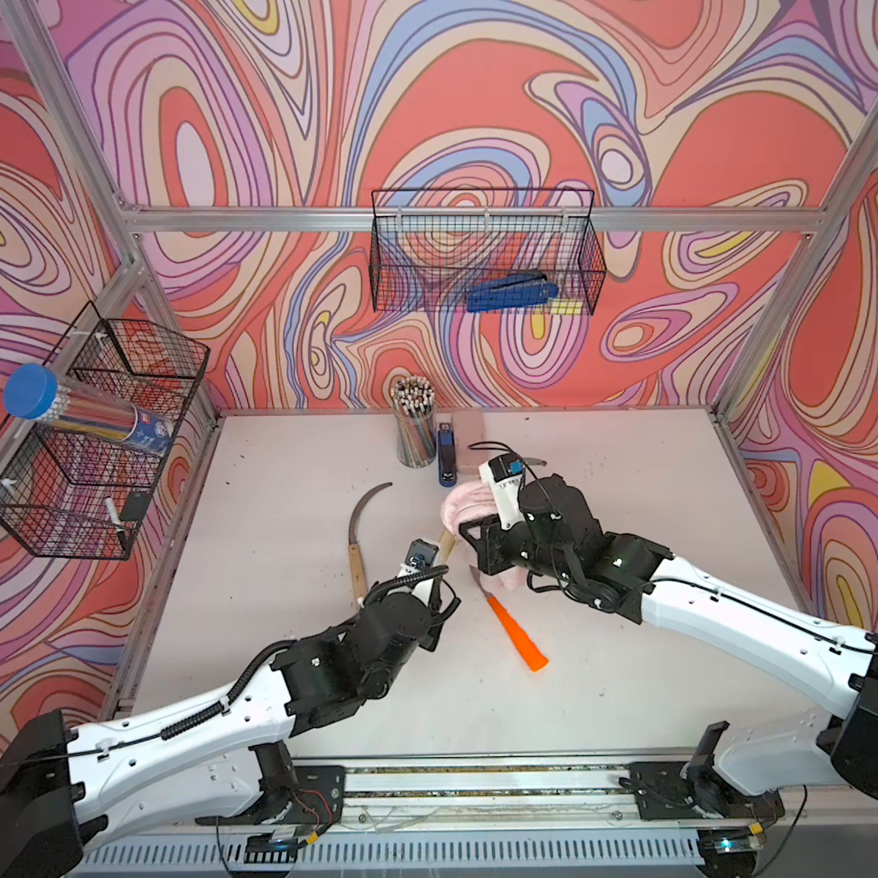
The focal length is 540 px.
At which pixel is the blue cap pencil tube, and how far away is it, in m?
(129, 421), 0.742 m
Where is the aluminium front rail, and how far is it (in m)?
(328, 794), 0.743 m
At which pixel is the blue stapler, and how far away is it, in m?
(446, 437), 1.140 m
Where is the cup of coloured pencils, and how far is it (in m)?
(415, 434), 1.051 m
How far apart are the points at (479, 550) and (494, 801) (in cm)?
35.6
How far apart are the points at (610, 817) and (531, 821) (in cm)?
11.1
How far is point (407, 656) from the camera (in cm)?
56.7
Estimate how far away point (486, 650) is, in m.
0.888
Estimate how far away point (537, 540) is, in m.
0.598
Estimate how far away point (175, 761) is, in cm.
45.8
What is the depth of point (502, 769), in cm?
78.1
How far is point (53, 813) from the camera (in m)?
0.404
